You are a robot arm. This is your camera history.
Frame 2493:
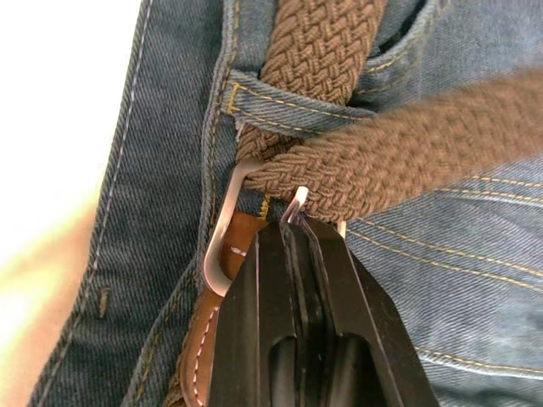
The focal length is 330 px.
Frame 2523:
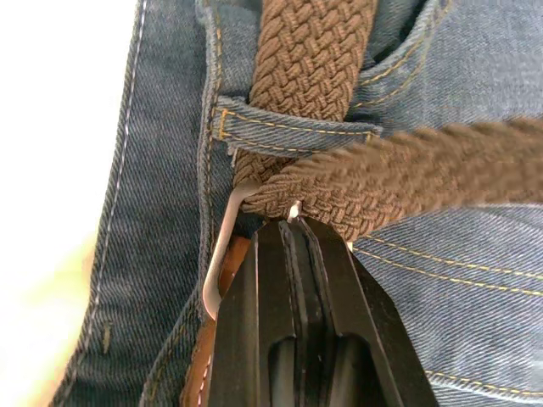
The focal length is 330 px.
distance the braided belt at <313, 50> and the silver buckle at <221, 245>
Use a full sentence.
The braided belt at <313, 50> and the silver buckle at <221, 245> sit about 59 mm from each other.

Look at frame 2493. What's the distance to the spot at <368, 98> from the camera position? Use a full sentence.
In camera coordinates, the spot at <368, 98> has a depth of 108 mm.

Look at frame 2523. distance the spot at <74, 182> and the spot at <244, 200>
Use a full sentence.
As the crow flies, the spot at <74, 182> to the spot at <244, 200> is 58 mm.

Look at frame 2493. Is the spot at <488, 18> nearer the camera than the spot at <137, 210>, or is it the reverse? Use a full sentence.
Of the spot at <488, 18> and the spot at <137, 210>, the lower depth value goes to the spot at <137, 210>.

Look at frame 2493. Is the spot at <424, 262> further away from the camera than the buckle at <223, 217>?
yes

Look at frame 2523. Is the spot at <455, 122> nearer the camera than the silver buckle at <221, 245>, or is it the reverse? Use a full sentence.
Looking at the spot at <455, 122> and the silver buckle at <221, 245>, the camera sits closer to the silver buckle at <221, 245>.

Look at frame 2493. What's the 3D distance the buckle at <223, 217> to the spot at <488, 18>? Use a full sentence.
The buckle at <223, 217> and the spot at <488, 18> are 135 mm apart.

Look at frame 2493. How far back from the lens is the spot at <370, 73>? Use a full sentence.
The spot at <370, 73> appears at a camera distance of 105 mm.

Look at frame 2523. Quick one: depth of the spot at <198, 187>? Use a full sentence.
From where the picture was taken, the spot at <198, 187> is about 104 mm away.

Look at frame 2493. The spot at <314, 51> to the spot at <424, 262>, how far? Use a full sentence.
The spot at <424, 262> lies at a distance from the spot at <314, 51> of about 82 mm.

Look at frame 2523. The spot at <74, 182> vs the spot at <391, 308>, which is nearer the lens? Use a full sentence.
Of the spot at <74, 182> and the spot at <391, 308>, nearest the camera position is the spot at <391, 308>.

